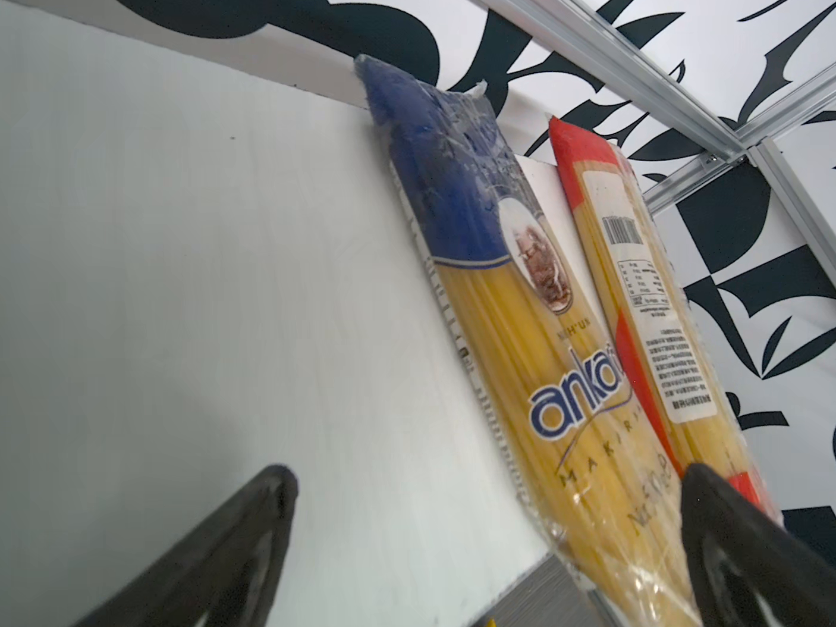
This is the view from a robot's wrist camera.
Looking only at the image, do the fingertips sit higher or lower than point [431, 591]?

higher

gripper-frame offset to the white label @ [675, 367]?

right by 11.0 cm, then down by 6.1 cm, then forward by 11.2 cm

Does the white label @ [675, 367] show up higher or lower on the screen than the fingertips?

higher

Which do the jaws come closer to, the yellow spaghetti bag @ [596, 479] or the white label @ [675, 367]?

the yellow spaghetti bag

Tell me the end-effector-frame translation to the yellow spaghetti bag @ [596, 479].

right by 4.2 cm, then down by 4.0 cm, then forward by 3.2 cm

